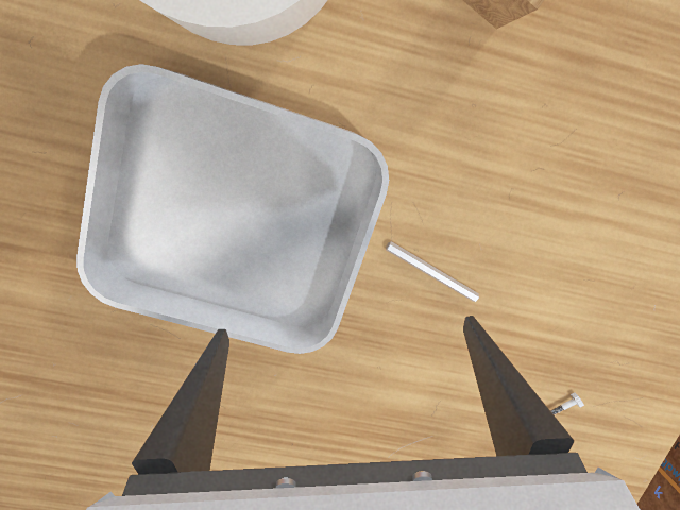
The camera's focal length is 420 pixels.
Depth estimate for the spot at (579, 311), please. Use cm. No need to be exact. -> I'd estimate 27cm.
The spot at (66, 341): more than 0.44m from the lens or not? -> no
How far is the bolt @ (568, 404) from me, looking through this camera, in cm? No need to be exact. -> I'd say 29cm.
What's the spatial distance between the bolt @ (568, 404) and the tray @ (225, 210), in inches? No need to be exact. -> ~10in
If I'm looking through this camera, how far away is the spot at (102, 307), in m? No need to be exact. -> Its depth is about 0.26m.
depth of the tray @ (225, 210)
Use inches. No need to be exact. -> Approximately 9in.
